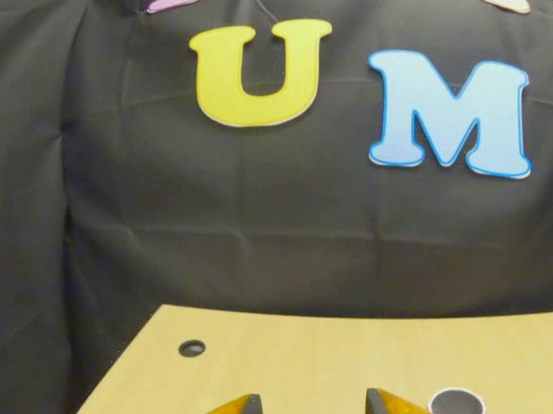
1. What's the distance from my viewpoint to the spot at pixel (400, 172) in cm?
63.3
2. From where the camera stands, is the spot at pixel (209, 93) or the desk at (266, 364) closer?
desk at (266, 364)
3. Depth estimate for the spot at pixel (523, 377), please. (Unit: cm)
32.8
4. What is the true 3D distance from the desk at (266, 364) to the spot at pixel (209, 93) in cm?
69.6
5. what's the real distance the spot at pixel (451, 45) to the spot at pixel (240, 286)
(Unit: cm)
89.9
